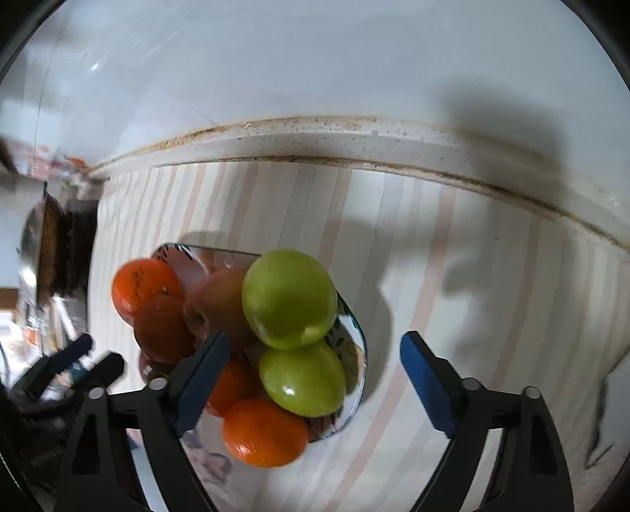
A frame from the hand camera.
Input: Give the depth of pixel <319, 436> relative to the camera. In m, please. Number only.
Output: 0.151
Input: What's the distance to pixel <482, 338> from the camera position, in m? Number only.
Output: 0.140
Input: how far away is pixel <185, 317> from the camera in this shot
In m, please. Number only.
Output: 0.151
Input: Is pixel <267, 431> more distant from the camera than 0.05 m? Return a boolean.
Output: true
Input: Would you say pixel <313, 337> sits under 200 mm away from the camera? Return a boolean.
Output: true
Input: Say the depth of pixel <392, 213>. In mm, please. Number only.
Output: 171
